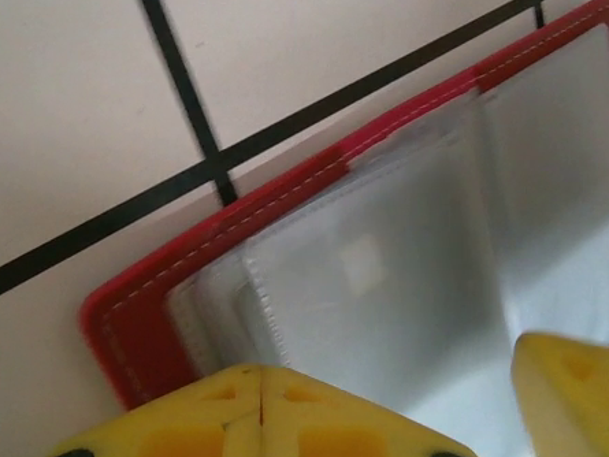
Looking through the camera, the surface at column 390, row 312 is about 11.6cm away.
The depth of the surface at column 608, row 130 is 15.6cm.
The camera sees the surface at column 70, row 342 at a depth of 8.6cm.
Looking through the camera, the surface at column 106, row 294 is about 8.4cm away.
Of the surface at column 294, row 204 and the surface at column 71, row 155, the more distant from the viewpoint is the surface at column 294, row 204.
